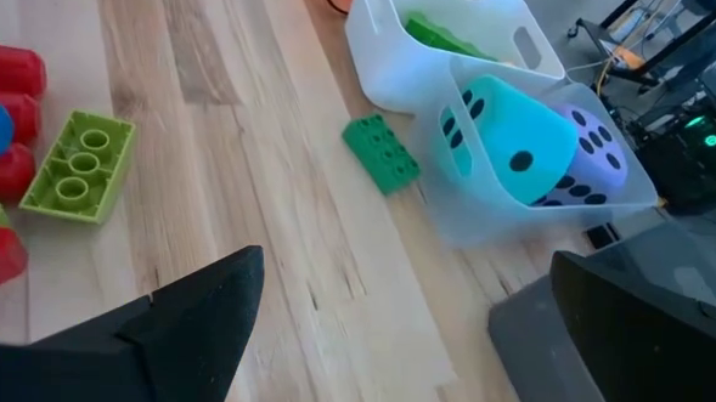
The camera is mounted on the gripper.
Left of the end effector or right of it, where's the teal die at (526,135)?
It's right for the teal die at (526,135).
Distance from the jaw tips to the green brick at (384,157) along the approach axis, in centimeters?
Roughly 20cm.
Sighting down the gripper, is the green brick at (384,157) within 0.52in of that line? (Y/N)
N
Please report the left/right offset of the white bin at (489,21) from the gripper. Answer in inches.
Roughly 5in right for the white bin at (489,21).
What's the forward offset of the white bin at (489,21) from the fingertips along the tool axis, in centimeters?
Around 39cm forward.
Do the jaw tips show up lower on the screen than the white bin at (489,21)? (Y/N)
Y.
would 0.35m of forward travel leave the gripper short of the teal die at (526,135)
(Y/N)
N
